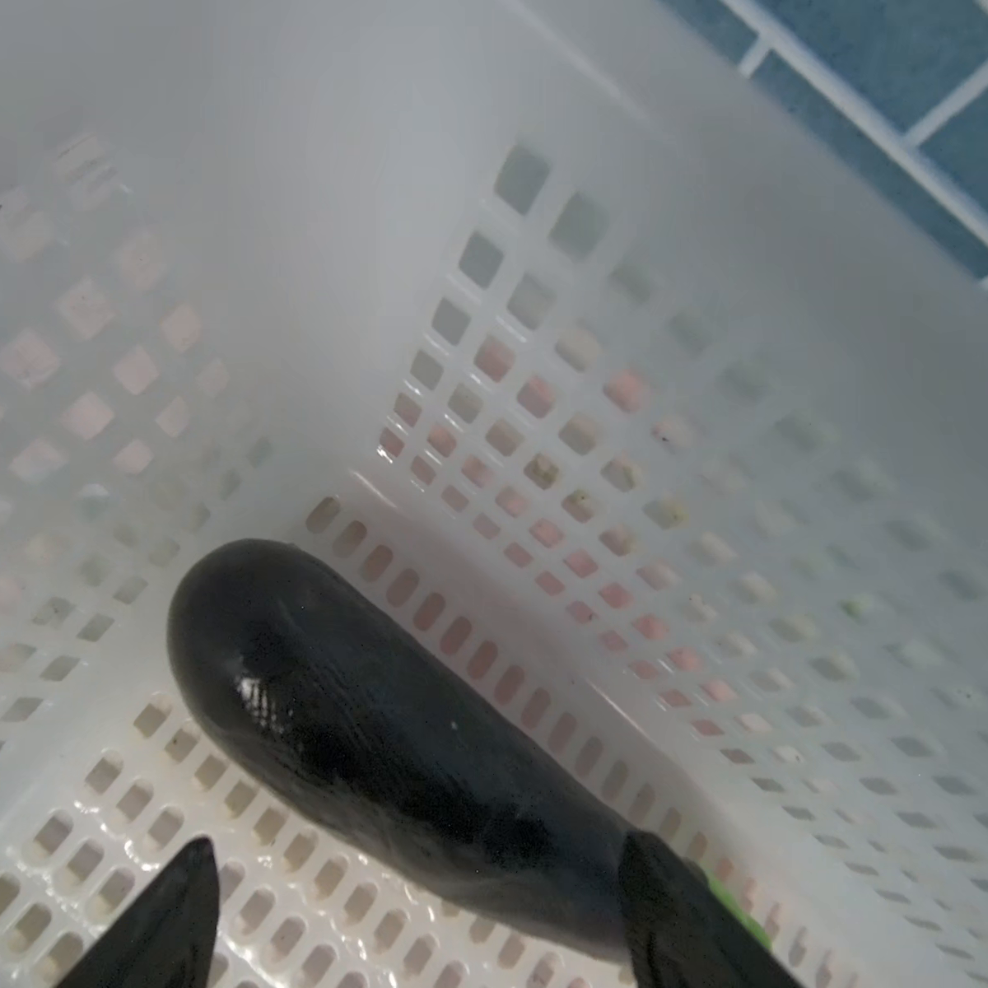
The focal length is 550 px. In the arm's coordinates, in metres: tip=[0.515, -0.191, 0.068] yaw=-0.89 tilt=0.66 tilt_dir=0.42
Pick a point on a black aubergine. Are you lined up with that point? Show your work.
Black aubergine: pixel (333, 684)
Where the gripper would land if it went straight down: (399, 834)
Offset right in the image: about -0.013 m
Offset up in the image: about 0.027 m
Image right, in the arm's axes = (cos(yaw), sin(yaw)) = (cos(-0.89), sin(-0.89)) = (0.629, -0.777)
Image up, in the arm's axes = (-sin(yaw), cos(yaw)) = (0.777, 0.629)
Move = offset right * image right + offset up * image up = -0.013 * (0.629, -0.777) + 0.027 * (0.777, 0.629) = (0.013, 0.027) m
Target = tip + move = (0.515, -0.191) + (0.013, 0.027) = (0.528, -0.164) m
Length of the move = sqrt(0.013^2 + 0.027^2) = 0.030 m
Lined up (within 0.02 m)? 0.030 >= 0.02, so no
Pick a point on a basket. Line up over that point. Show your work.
Basket: pixel (761, 513)
Where the gripper would land if it went straight down: (399, 834)
Offset right in the image: about 0.054 m
Offset up in the image: about 0.054 m
Image right, in the arm's axes = (cos(yaw), sin(yaw)) = (cos(-0.89), sin(-0.89)) = (0.629, -0.777)
Image up, in the arm's axes = (-sin(yaw), cos(yaw)) = (0.777, 0.629)
Move = offset right * image right + offset up * image up = 0.054 * (0.629, -0.777) + 0.054 * (0.777, 0.629) = (0.076, -0.008) m
Target = tip + move = (0.515, -0.191) + (0.076, -0.008) = (0.591, -0.199) m
Length of the move = sqrt(0.076^2 + (-0.008)^2) = 0.076 m
Lined up to begin with (within 0.02 m)? 0.076 >= 0.02, so no
